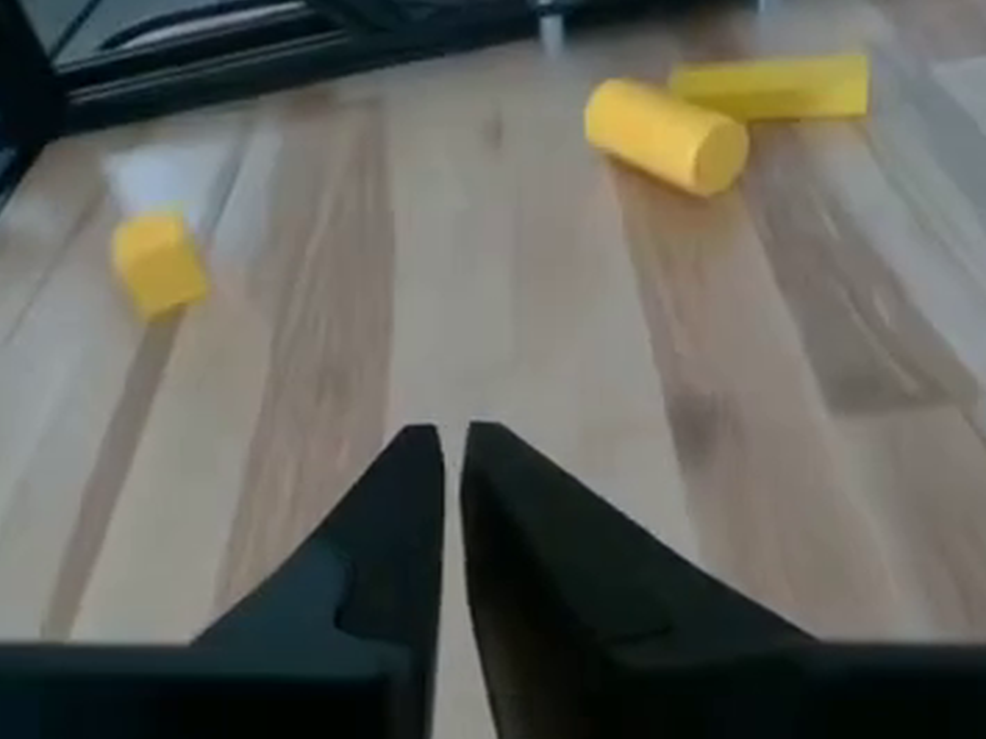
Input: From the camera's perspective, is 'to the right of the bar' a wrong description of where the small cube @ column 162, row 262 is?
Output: yes
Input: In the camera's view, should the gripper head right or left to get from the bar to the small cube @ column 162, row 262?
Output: left
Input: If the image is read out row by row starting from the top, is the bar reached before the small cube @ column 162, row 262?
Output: yes
